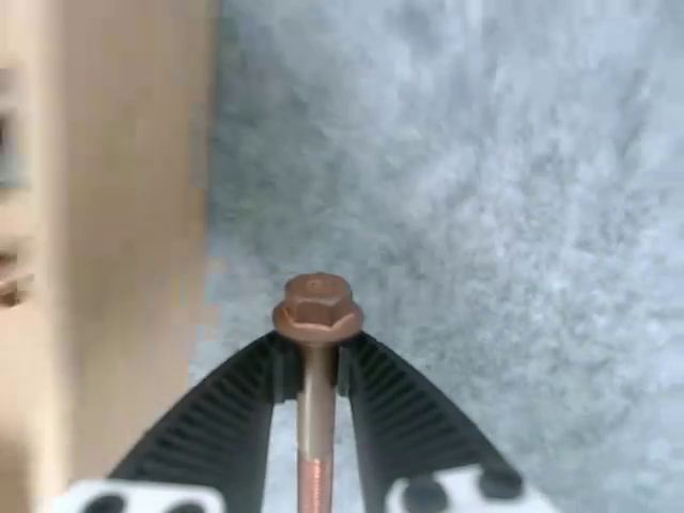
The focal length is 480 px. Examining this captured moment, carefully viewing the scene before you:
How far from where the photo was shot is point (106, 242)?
109mm

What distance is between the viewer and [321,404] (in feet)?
0.384

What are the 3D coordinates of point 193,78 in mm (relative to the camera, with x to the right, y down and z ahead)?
(-40, -49, 133)

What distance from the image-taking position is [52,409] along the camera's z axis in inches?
4.09

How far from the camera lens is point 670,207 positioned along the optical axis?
133mm

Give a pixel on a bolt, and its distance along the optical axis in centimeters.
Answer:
[317,312], 11.3 centimeters

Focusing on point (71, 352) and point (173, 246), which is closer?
point (71, 352)

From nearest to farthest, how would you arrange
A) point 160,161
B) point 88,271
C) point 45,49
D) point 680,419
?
1. point 45,49
2. point 88,271
3. point 160,161
4. point 680,419

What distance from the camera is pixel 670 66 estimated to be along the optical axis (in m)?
0.124

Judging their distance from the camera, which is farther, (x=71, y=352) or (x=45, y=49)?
(x=71, y=352)

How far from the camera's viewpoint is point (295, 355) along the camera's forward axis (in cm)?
11.4

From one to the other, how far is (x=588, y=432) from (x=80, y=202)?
0.155 m

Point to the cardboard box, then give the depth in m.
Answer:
[119,214], 0.111 m

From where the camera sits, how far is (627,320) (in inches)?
5.59

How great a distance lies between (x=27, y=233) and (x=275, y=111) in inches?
3.05

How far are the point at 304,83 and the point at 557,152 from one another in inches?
2.92

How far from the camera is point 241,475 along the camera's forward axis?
0.083 m

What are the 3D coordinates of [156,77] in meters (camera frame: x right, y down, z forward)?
(-0.044, -0.042, 0.115)

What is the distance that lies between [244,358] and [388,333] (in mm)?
59
